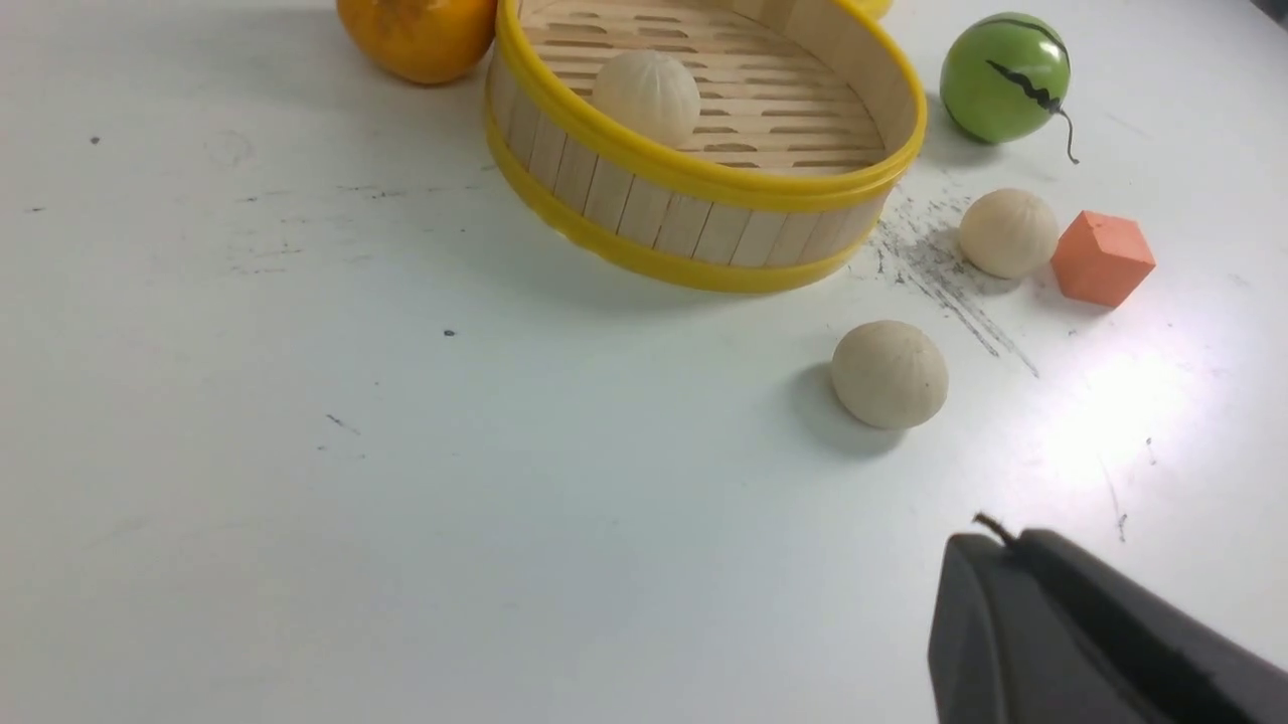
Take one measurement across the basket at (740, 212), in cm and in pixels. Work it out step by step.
Actual span ≈ 21.2 cm
Opposite edges: (489, 146), (920, 146)
Span in the image = 920 − 489 = 431 px
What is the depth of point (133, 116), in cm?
41.5
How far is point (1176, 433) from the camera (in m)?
0.468
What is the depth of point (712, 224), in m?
0.412
